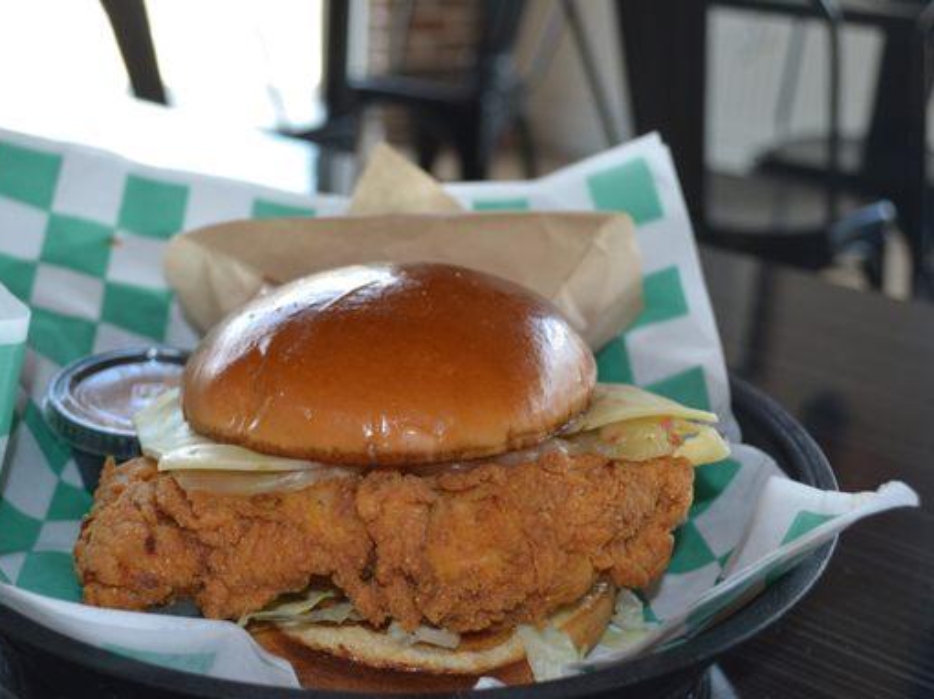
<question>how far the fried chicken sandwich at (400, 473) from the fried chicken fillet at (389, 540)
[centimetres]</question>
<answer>2.0</answer>
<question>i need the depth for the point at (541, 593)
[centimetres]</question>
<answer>55.6</answer>
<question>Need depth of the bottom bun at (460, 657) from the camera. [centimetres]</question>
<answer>56.1</answer>
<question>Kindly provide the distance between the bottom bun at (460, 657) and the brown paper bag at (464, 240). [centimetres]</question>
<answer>16.5</answer>
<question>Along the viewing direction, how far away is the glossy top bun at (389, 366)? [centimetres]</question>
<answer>55.5</answer>
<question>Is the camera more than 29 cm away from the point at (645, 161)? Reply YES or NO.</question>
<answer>YES</answer>
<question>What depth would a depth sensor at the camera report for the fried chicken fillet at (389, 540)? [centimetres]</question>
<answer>54.8</answer>
